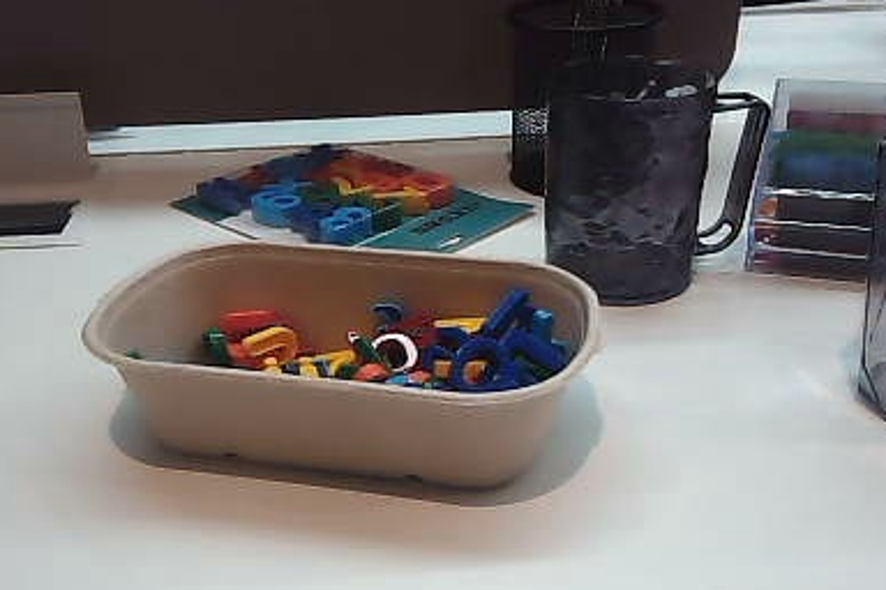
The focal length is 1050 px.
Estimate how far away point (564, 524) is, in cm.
35.6
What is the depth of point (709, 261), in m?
0.535
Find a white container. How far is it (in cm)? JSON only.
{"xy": [439, 436], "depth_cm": 35.0}
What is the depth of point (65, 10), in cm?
64.6
